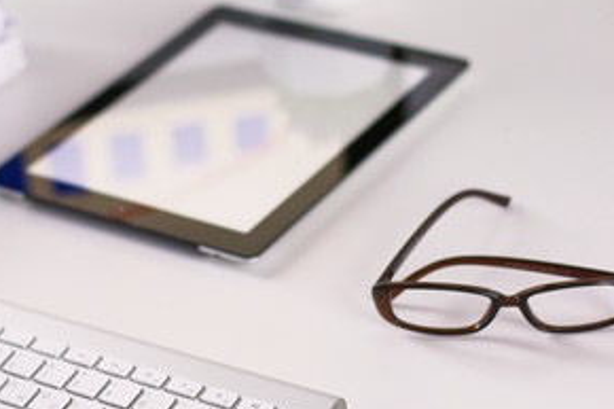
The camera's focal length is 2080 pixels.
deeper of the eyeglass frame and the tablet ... tablet
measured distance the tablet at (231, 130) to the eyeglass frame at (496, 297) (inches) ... 9.0
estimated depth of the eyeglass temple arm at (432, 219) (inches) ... 42.7
